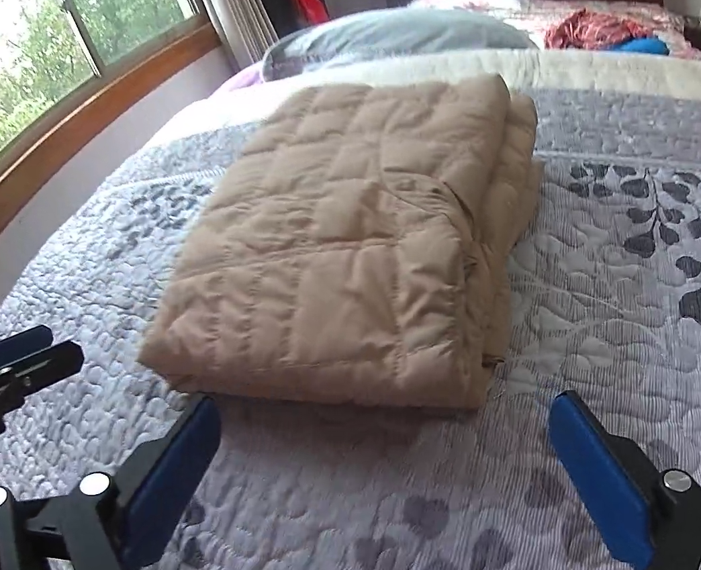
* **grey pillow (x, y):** [391, 36]
